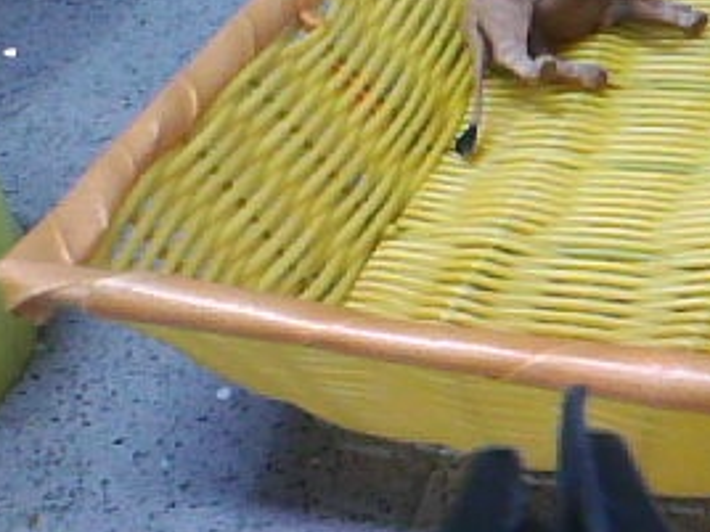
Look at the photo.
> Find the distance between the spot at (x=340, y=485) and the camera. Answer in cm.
I'd estimate 32.4 cm.
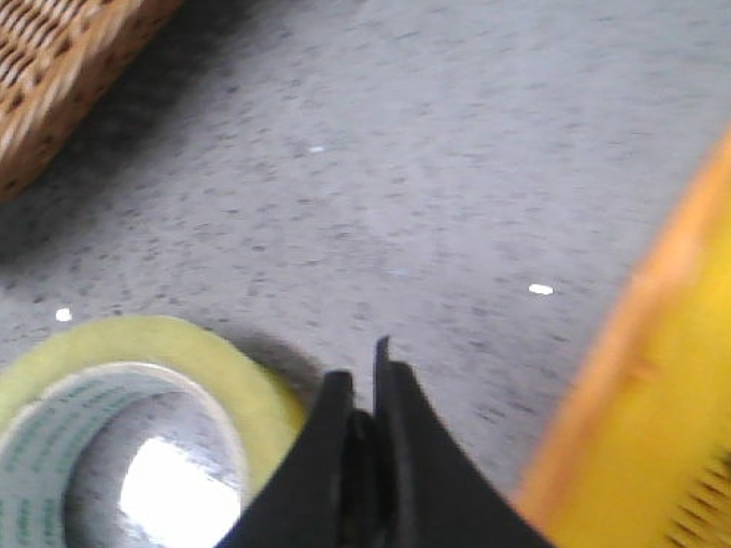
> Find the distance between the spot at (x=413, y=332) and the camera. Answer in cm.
I'd estimate 26.4 cm.
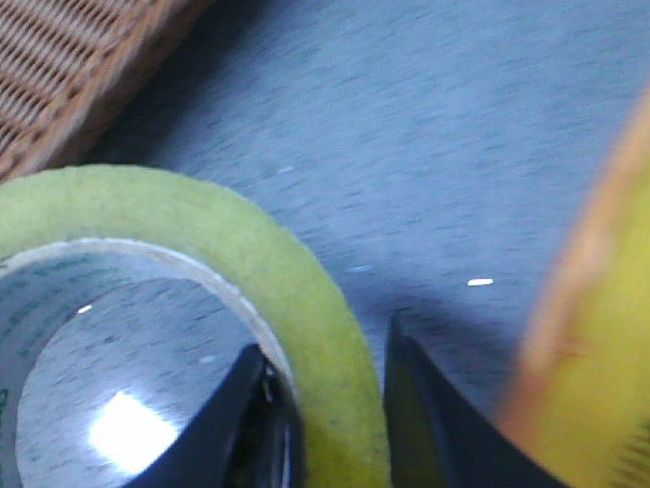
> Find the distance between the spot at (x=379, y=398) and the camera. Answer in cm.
I'd estimate 10.3 cm.
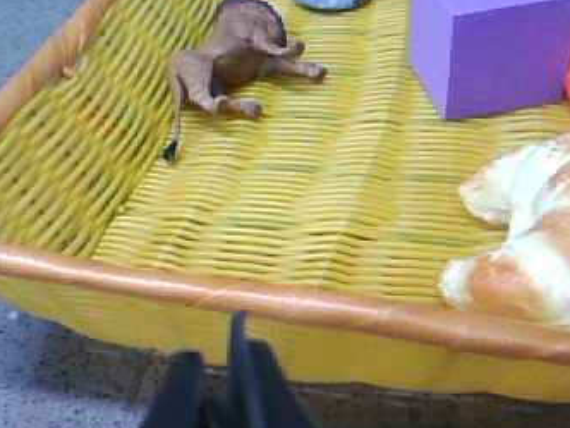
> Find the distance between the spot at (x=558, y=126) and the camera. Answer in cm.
I'd estimate 41.8 cm.
